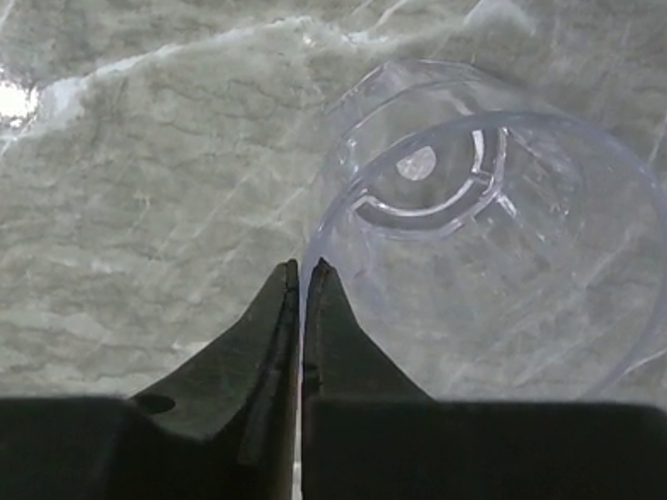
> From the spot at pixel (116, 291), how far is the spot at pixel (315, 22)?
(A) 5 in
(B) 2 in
(A) 5 in
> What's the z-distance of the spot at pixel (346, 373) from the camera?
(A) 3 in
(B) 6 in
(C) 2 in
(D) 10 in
(A) 3 in
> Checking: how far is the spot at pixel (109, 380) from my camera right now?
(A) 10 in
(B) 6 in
(A) 10 in
